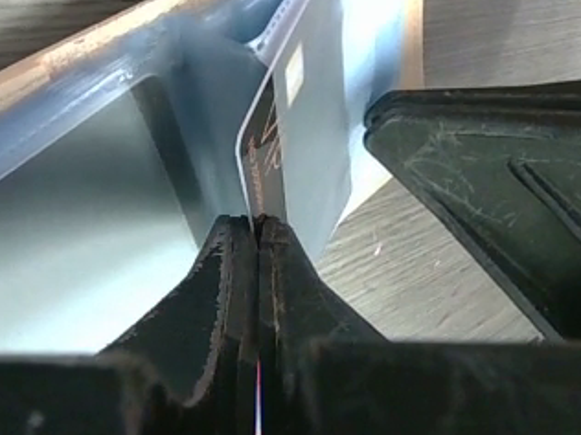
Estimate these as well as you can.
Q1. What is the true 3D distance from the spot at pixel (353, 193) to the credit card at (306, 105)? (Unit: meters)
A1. 0.057

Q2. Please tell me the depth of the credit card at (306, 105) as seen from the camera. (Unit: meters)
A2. 0.157

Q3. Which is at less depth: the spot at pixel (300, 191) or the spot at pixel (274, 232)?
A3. spot at pixel (274, 232)

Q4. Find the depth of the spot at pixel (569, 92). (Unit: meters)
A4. 0.187

